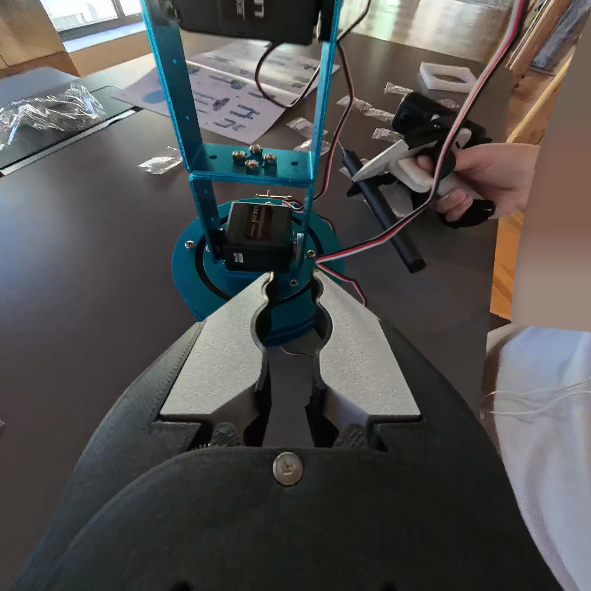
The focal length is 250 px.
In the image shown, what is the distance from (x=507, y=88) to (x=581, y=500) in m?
0.84

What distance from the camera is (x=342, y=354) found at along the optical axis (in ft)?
0.27

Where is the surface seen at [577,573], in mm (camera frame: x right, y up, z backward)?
(147, -145, -129)

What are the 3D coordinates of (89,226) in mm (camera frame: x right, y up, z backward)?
(-229, 77, -276)

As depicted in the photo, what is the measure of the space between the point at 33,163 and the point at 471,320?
0.56m

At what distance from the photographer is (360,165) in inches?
10.80

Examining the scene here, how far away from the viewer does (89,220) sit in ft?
0.92

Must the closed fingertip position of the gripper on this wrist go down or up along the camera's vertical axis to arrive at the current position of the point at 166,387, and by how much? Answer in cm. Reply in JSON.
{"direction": "down", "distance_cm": 4.1}

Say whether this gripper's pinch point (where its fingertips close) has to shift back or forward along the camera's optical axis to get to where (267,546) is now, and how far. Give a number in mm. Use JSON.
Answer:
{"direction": "back", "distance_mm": 112}

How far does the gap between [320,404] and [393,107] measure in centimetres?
61.6

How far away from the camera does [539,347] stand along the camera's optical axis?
0.655 ft

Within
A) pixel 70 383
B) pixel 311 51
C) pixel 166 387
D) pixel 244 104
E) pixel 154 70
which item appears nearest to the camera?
pixel 166 387

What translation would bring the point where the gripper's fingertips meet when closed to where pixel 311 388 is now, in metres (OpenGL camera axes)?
(0.014, -0.091, -0.051)

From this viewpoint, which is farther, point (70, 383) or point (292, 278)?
point (70, 383)

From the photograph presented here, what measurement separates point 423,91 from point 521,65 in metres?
4.54

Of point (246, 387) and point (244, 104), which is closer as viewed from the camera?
point (246, 387)

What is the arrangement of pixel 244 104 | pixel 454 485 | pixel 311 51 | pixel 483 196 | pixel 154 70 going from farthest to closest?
pixel 311 51, pixel 154 70, pixel 244 104, pixel 483 196, pixel 454 485

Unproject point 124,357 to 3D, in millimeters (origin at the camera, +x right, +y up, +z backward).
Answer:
(-141, -52, -205)

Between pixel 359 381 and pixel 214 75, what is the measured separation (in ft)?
2.08

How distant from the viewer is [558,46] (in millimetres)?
3872

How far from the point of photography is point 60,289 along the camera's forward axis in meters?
0.23

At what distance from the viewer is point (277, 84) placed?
0.51 metres

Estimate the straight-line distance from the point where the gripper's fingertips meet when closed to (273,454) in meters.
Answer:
0.11

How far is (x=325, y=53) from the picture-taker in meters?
0.08

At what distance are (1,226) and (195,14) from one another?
347mm

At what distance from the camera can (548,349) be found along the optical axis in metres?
0.20

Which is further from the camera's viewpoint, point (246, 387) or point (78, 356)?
point (78, 356)
